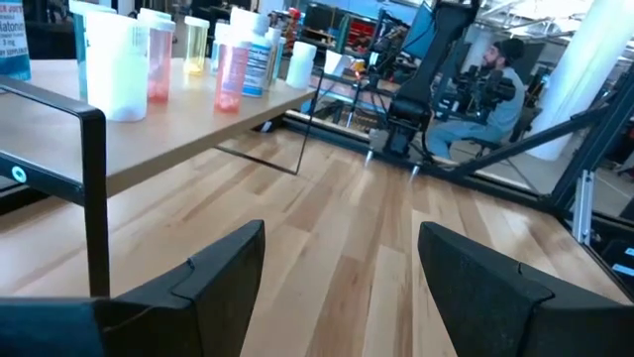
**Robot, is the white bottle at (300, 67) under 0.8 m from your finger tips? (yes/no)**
Yes

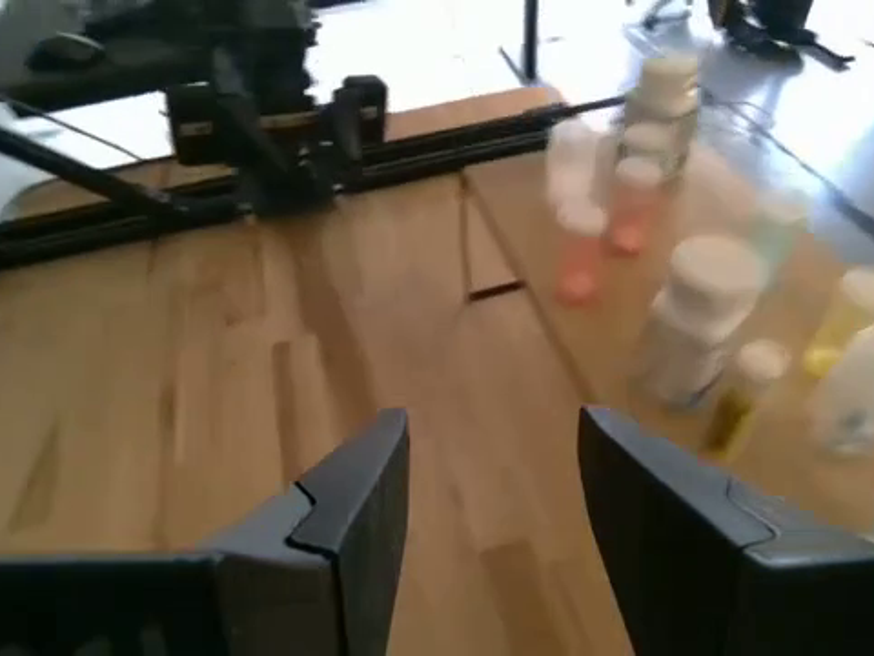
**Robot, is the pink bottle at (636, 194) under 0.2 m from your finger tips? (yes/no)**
No

